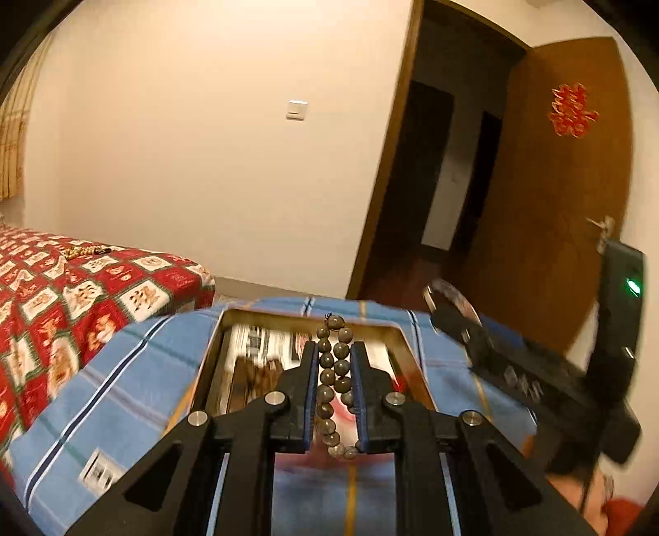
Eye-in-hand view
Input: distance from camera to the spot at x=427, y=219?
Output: Around 287.6 cm.
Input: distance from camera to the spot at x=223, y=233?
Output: Around 126.9 cm.
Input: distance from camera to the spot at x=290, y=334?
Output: Around 28.6 cm.
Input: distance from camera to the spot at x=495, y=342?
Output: Around 11.5 cm.
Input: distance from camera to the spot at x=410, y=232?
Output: Around 293.7 cm.
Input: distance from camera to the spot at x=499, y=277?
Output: Around 120.5 cm.
